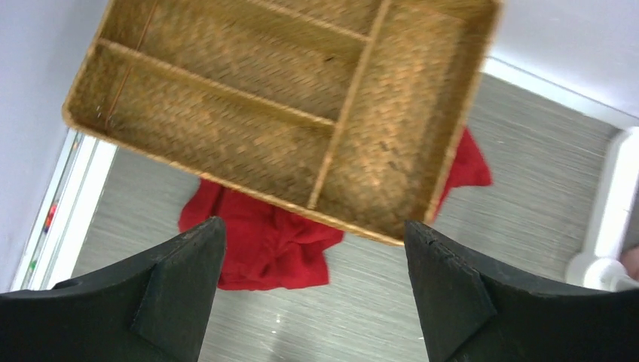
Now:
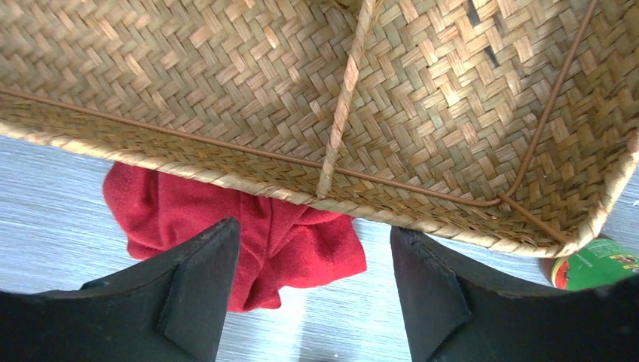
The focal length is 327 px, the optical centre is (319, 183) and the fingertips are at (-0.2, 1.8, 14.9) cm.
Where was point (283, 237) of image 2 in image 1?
[284, 246]
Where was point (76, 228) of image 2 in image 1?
[146, 240]
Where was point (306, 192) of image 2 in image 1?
[302, 207]
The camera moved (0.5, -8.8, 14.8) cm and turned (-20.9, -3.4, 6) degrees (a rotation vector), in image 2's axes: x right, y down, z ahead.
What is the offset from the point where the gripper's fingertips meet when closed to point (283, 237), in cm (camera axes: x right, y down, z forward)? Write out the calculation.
Match in image 1: (284, 246)
Lens distortion: small
Without the rotation = (284, 246) rotated by (20.9, 3.4, -6) degrees = (304, 128)
Parallax in y = 128 − 237 = -109 px
Pixels from centre = 128 − 183 = -55 px
Depth = (focal length × move down − pixels from centre × move ahead) ÷ parallax = (327 × (-8.8) − (-55) × 14.8) ÷ (-109) = (-2877.6 − (-814)) ÷ (-109) = -2063.6 ÷ (-109) = 18.9 cm
Right of the camera = (x − centre x) × depth ÷ focal length = (283 − 319) × 18.9 ÷ 327 = -2.1 cm
Down from the camera = (y − centre y) × depth ÷ focal length = (237 − 183) × 18.9 ÷ 327 = 3.1 cm
Offset = (right, down, depth) − fingertips = (-2.1, 3.1, 18.9) − (-0.2, 1.8, 14.9) = (-1.9, 1.3, 4.0) cm
Is that point where the fingertips would close? no
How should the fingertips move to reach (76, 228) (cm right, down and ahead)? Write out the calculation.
Match in image 1: (146, 240)
Lens distortion: small
Without the rotation = (146, 240) rotated by (20.9, 3.4, -6) degrees = (172, 136)
Parallax in x = 172 − 76 = 96 px
Pixels from centre = 172 − 319 = -147 px
Depth = (focal length × move right − pixels from centre × move ahead) ÷ parallax = (327 × 0.5 − (-147) × 14.8) ÷ 96 = (163.5 − (-2175.6)) ÷ 96 = 2339.1 ÷ 96 = 24.4 cm
Right of the camera ≈ -18.4 cm
Down from the camera ≈ 3.4 cm
Offset = (right, down, depth) − fingertips = (-18.4, 3.4, 24.4) − (-0.2, 1.8, 14.9) = (-18.2, 1.6, 9.5) cm
Is that point where the fingertips would close? no
